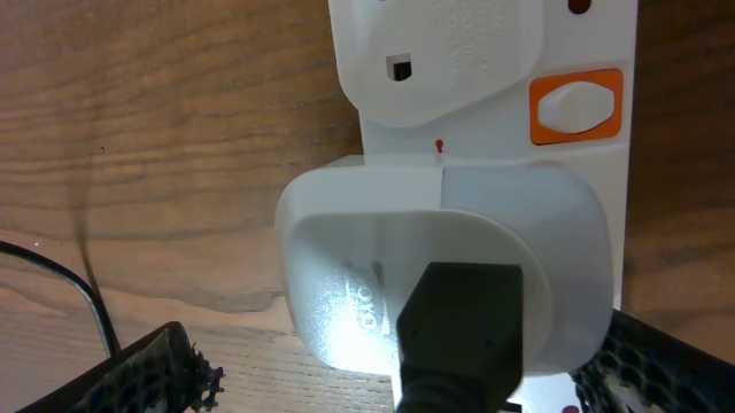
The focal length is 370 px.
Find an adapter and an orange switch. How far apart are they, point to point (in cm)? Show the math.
Adapter: at (442, 264), depth: about 6.9 cm
Orange switch: at (579, 108), depth: about 8.6 cm
Difference in the image plane: about 4.9 cm
Depth difference = 8.6 - 6.9 = 1.7 cm
Straight-line distance = sqrt(difference in the image plane^2 + depth difference^2) = sqrt(4.9^2 + 1.7^2) = 5.2 cm
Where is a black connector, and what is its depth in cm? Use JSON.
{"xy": [461, 333], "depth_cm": 4.7}
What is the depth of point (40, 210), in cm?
19.3
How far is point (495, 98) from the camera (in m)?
0.09
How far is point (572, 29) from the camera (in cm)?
8.2
